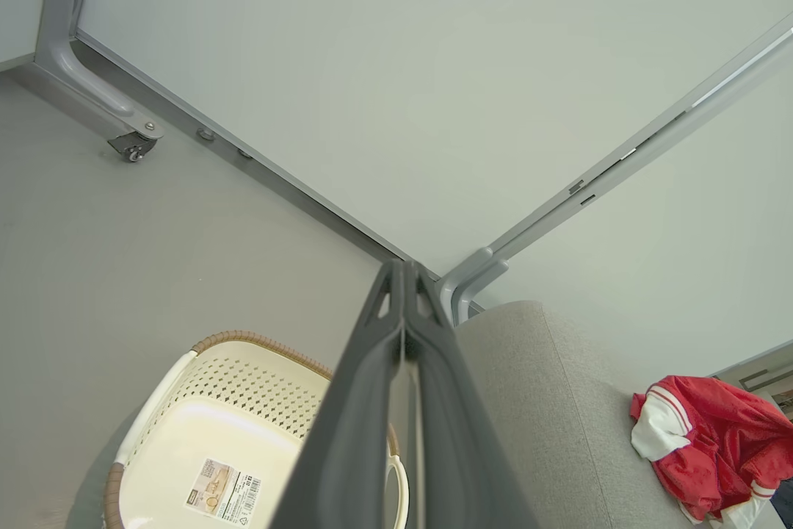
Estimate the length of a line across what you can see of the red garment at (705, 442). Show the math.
Real size: about 17.3 cm
Opposite edges: (652, 465), (779, 411)
Size in the image = sqrt((779 - 652)^2 + (465 - 411)^2) = 138 px
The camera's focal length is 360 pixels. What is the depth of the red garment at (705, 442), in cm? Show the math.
Depth = focal length * real size / size in the image = 360 * 17.3 / 138 = 45.1 cm
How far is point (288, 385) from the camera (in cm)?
47.9
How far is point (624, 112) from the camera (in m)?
0.688
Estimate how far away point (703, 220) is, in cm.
82.6
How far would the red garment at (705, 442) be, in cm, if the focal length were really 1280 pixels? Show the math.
Depth = focal length * real size / size in the image = 1280 * 17.3 / 138 = 160.5 cm
